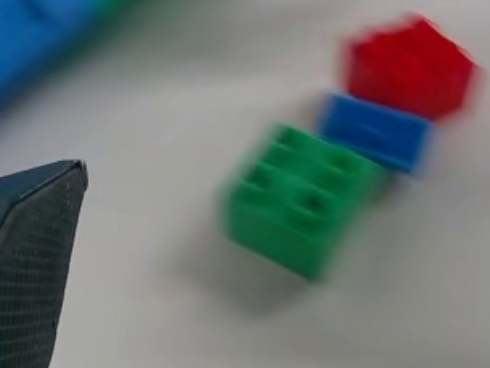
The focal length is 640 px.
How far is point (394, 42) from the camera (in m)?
0.21
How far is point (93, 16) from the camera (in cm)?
21.6
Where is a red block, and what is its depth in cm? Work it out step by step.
Position in the image: (407, 68)
Edge pixels: (348, 44), (469, 81)
Apparent size = √((469 - 348)² + (81 - 44)²) = 127 px
True size ≈ 4.0 cm
Distance = focal length · true size / apparent size = 640 · 4.0 / 127 = 20.2 cm
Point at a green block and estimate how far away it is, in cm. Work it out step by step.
Position in the image: (299, 193)
Edge pixels: (265, 256), (327, 144)
Apparent size = √((327 - 265)² + (256 - 144)²) = 128 px
True size ≈ 3.6 cm
Distance = focal length · true size / apparent size = 640 · 3.6 / 128 = 18.0 cm
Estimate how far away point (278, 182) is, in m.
0.17
